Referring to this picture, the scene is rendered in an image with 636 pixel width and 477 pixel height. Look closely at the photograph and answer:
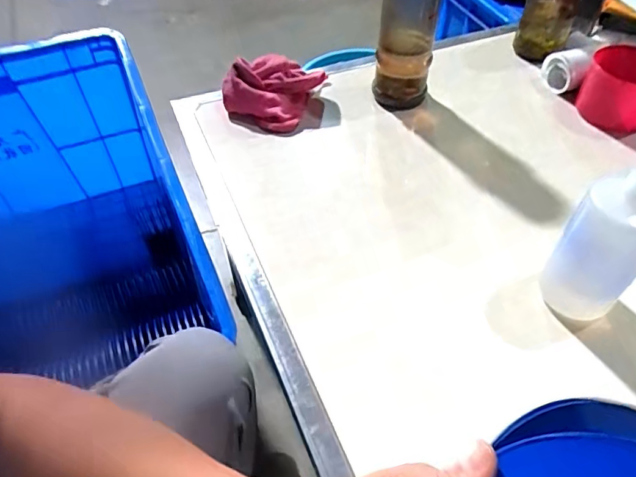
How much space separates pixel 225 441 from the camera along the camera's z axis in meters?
0.41

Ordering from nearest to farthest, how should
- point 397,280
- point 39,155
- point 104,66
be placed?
1. point 397,280
2. point 104,66
3. point 39,155

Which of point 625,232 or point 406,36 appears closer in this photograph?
point 625,232

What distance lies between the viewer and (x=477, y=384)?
456 millimetres

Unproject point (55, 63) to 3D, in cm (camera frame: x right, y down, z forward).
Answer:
(-44.0, -29.4, 82.4)

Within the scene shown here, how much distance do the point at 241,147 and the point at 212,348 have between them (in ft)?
1.16

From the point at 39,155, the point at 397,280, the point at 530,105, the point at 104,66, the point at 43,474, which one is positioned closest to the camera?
the point at 43,474

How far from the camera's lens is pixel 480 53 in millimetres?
805

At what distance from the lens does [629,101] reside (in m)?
0.65

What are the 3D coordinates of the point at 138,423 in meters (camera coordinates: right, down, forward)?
(-0.124, 0.127, 0.337)

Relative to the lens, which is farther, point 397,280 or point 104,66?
point 104,66

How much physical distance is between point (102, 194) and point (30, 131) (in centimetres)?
21.9

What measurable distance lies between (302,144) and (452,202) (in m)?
0.22

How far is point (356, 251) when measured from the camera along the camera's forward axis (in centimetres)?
52.9

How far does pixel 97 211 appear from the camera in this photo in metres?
1.11

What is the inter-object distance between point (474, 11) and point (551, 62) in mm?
569

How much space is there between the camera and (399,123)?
2.338 feet

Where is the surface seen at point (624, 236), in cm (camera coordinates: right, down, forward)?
(24.9, -0.2, 39.9)

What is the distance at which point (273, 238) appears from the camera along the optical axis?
1.880 ft

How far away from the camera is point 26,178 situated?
988 millimetres

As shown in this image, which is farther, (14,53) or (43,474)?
(14,53)

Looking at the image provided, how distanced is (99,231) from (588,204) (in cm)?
101.6

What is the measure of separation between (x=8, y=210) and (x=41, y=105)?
0.959 feet
